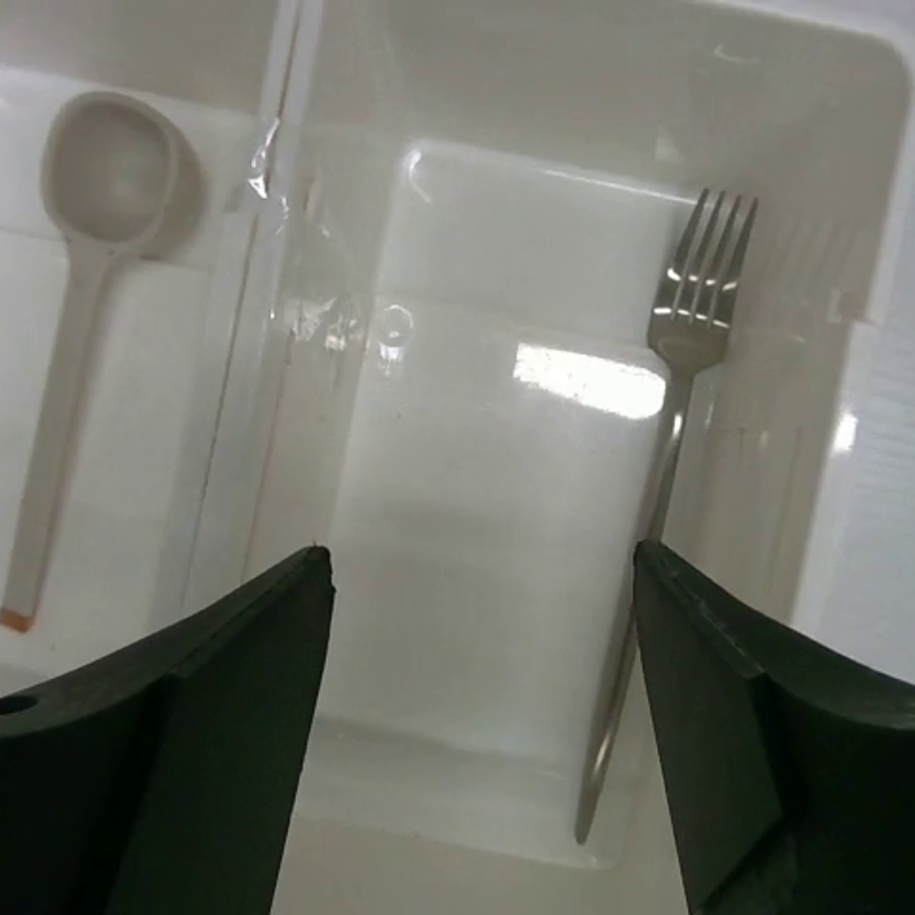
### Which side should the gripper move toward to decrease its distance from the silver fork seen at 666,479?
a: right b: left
a: right

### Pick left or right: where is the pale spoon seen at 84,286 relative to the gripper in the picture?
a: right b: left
b: left

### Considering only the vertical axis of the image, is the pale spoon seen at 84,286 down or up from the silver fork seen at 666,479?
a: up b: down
a: up

